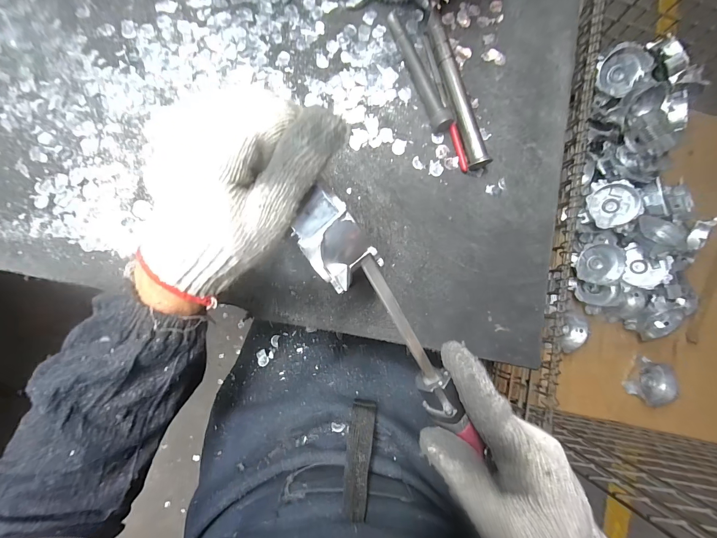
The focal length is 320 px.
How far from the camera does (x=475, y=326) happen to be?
345mm

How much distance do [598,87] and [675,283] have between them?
25.34 inches

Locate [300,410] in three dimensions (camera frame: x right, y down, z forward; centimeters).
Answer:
(-6.2, 15.1, 33.8)

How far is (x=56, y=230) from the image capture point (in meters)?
0.32

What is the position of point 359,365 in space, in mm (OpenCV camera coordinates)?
(2, 118, 387)

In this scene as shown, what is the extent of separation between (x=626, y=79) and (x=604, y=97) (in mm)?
72

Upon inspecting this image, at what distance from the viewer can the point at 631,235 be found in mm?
977

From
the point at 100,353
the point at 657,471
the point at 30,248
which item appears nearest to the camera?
the point at 100,353

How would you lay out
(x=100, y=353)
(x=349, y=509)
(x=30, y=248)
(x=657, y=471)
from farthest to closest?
1. (x=657, y=471)
2. (x=30, y=248)
3. (x=349, y=509)
4. (x=100, y=353)

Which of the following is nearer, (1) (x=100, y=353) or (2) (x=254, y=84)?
(1) (x=100, y=353)

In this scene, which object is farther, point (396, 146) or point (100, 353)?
point (396, 146)

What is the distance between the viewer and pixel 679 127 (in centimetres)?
93.6

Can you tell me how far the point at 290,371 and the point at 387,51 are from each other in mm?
399

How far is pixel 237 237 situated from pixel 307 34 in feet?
1.04

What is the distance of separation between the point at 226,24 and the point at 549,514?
53.1cm

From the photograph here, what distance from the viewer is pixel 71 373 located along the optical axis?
7.66 inches

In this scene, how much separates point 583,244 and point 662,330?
361mm

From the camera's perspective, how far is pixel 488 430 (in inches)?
7.96

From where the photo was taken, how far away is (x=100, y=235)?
0.32 meters

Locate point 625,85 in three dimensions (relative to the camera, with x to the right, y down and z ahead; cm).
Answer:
(78.7, -54.2, 93.3)

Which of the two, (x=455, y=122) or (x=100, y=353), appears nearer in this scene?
(x=100, y=353)

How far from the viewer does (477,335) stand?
1.125ft

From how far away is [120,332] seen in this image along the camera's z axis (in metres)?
0.20
